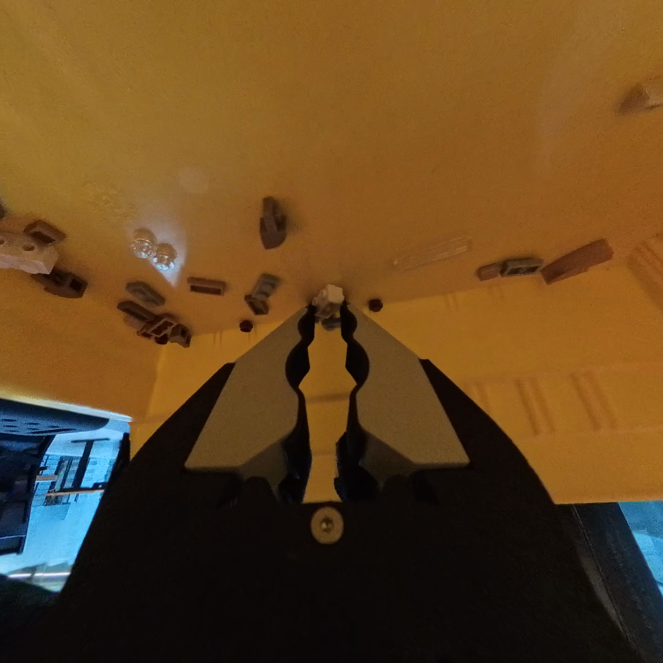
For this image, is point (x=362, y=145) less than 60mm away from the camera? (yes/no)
no

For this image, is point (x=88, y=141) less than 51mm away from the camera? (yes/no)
no

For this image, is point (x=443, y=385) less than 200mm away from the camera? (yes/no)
yes

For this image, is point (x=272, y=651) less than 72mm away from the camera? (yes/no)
yes

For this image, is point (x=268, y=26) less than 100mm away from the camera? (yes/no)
yes

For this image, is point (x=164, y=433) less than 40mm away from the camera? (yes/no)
no

